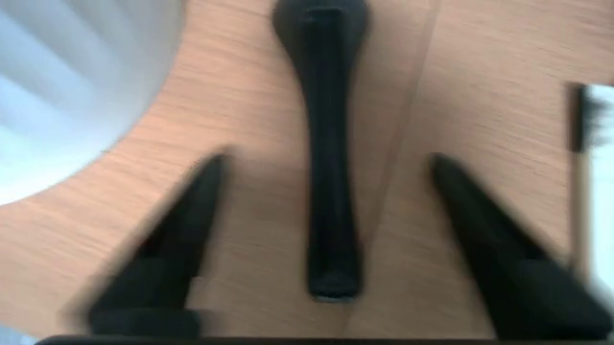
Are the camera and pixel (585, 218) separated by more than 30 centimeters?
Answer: no
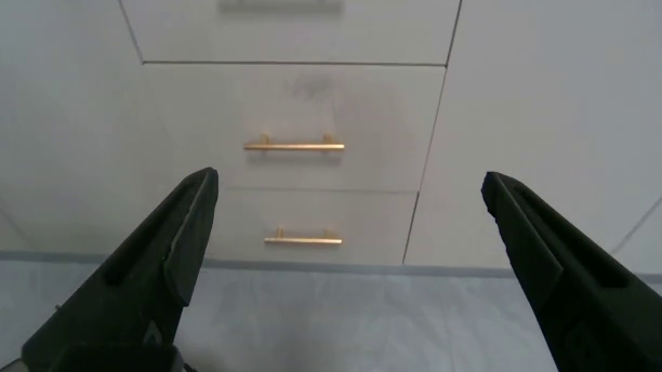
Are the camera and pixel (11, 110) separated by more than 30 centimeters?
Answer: yes
